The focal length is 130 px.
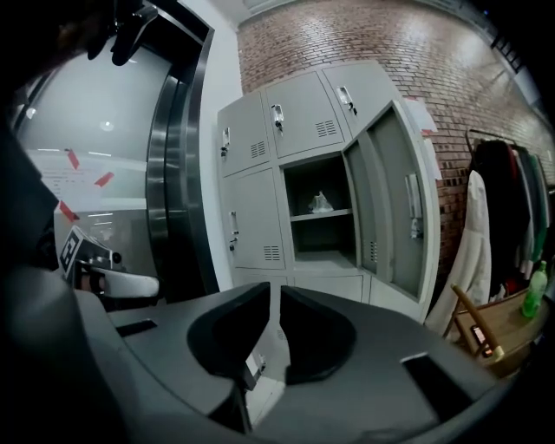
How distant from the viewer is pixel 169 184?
20.58 inches

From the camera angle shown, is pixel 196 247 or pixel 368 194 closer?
pixel 368 194

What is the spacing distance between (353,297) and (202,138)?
39.81 inches

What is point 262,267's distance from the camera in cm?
56.2

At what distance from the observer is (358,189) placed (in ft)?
1.267

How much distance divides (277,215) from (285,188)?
4.47 inches

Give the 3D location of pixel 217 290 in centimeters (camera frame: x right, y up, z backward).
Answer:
(-27.0, -32.1, -52.8)

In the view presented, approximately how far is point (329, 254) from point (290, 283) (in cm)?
25.6

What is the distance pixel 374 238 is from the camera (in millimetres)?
341

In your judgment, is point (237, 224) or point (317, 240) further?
point (317, 240)

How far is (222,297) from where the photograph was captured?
77 millimetres

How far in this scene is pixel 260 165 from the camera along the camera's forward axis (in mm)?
531

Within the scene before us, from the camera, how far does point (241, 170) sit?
0.570m

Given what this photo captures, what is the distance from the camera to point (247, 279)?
1.967 ft

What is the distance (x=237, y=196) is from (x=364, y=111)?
639mm

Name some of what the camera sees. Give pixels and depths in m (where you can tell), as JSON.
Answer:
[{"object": "green bottle", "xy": [535, 290]}, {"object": "open grey locker", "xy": [323, 222], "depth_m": 0.798}, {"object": "wooden chair", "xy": [486, 325]}, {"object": "white coat", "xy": [473, 251]}]

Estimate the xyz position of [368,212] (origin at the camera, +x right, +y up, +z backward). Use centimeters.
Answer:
(28.0, 2.4, -35.0)
